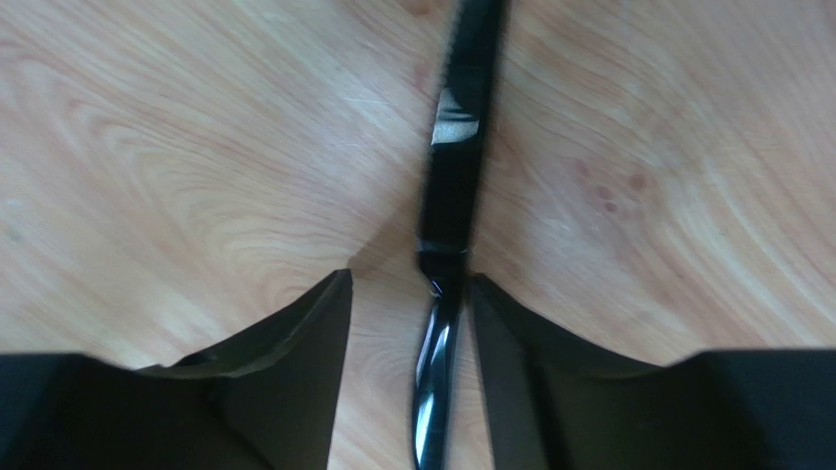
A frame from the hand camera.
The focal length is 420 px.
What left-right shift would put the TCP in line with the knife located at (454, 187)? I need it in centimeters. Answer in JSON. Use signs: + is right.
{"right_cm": 1.4}
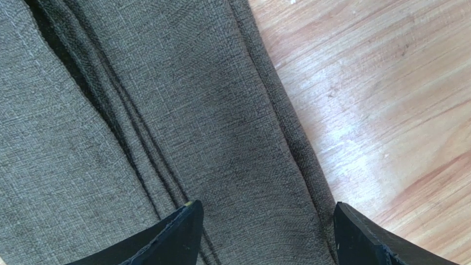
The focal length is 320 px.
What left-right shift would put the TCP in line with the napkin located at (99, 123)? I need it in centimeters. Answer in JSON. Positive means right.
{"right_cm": -7.8}
